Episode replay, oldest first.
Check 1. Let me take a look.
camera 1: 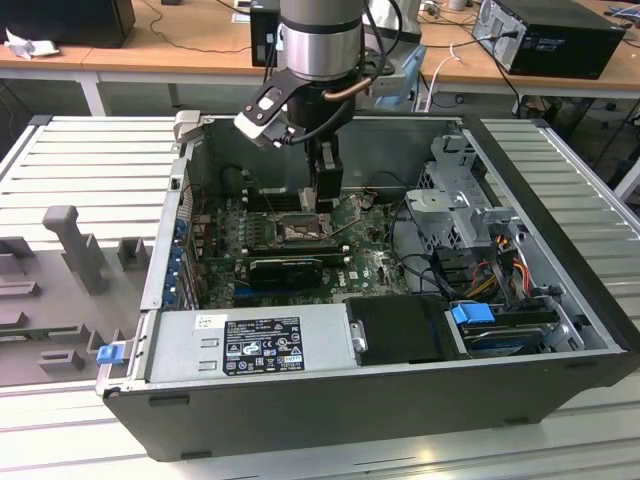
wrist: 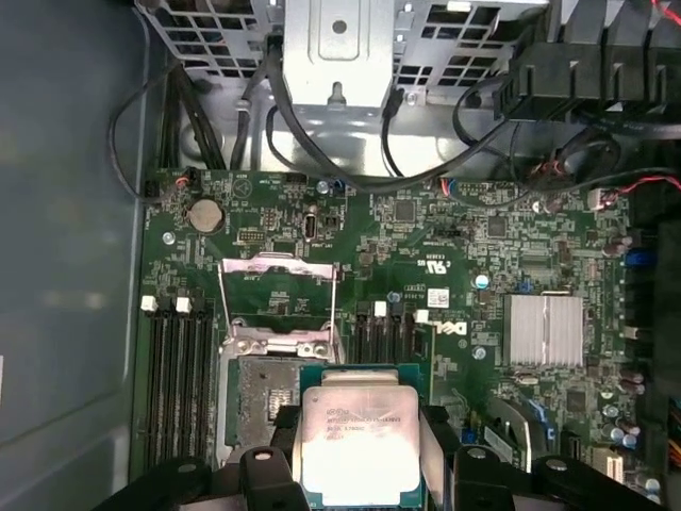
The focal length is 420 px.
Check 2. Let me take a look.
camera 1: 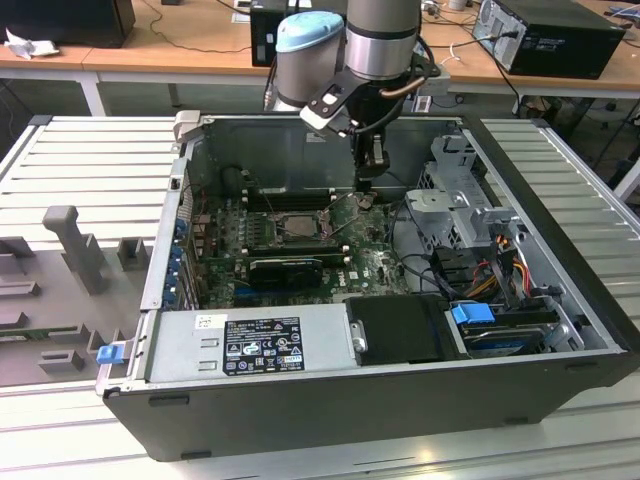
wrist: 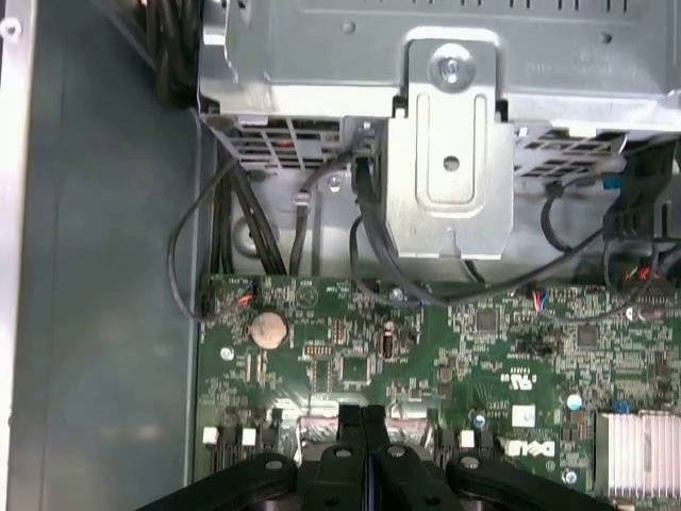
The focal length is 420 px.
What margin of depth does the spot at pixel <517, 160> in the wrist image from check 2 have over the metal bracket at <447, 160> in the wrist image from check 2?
approximately 5.1 cm
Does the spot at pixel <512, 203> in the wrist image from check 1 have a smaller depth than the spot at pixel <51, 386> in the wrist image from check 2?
no
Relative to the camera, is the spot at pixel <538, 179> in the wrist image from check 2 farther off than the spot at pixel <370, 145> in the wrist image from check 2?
yes
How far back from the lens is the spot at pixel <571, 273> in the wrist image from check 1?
approximately 26.2 cm
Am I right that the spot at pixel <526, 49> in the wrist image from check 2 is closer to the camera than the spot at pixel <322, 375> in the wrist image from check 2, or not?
yes
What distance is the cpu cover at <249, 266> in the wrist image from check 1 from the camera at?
approximately 25.0 cm
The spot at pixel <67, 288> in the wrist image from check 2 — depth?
approximately 11.6 cm
